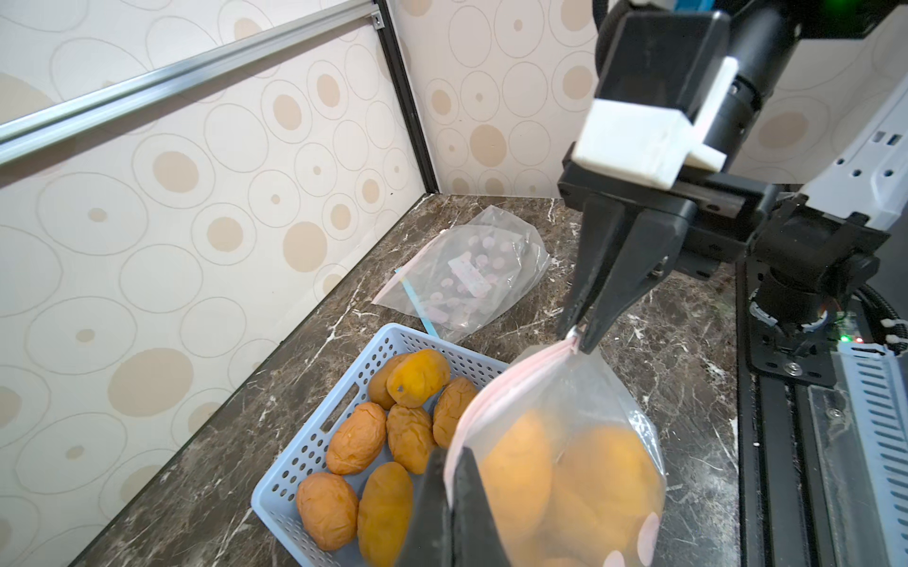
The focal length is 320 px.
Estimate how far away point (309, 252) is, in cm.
70.9
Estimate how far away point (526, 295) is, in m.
0.558
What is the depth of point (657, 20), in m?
0.101
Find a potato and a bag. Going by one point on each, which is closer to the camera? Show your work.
Potato: pixel (357, 442), depth ~ 39.2 cm
Bag: pixel (480, 264), depth ~ 64.5 cm
Compare the depths: 39.2 < 64.5
Answer: potato
